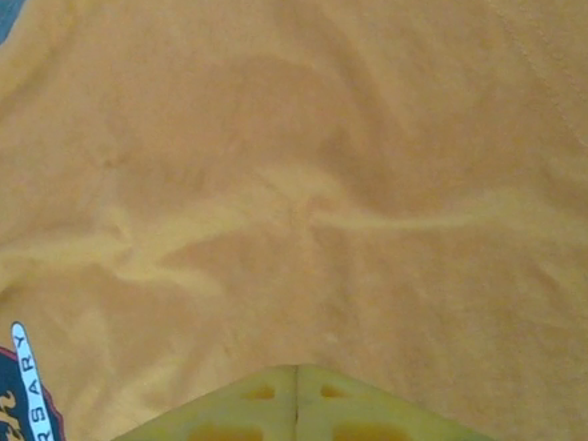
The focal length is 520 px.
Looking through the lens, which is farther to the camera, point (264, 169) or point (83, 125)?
point (83, 125)

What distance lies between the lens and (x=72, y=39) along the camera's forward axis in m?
0.27

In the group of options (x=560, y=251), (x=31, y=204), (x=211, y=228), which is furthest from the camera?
(x=31, y=204)

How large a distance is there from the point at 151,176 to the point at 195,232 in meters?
0.04

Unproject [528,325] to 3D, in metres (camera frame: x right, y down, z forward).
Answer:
(0.069, 0.031, 0.153)

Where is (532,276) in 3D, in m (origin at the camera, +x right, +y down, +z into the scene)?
(0.069, 0.016, 0.151)

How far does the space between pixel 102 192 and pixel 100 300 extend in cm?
5.7

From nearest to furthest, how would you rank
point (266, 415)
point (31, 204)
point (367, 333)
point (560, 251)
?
point (266, 415) < point (560, 251) < point (367, 333) < point (31, 204)

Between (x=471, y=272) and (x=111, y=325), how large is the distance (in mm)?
185

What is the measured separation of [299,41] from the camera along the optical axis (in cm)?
19.0

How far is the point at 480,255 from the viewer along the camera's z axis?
0.523ft

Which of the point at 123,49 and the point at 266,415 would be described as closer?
the point at 266,415

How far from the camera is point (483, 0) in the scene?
0.15 meters

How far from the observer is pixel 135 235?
251 mm

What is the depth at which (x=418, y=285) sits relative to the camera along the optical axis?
172mm

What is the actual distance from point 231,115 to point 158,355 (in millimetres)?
118

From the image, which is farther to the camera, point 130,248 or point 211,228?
point 130,248

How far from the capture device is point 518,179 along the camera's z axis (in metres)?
0.15

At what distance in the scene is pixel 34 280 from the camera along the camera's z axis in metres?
0.30

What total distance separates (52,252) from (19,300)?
0.06 meters

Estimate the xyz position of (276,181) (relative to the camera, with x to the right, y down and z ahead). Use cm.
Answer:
(-0.7, -1.5, 20.1)

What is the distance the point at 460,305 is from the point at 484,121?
0.06 meters

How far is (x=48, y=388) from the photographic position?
305 millimetres
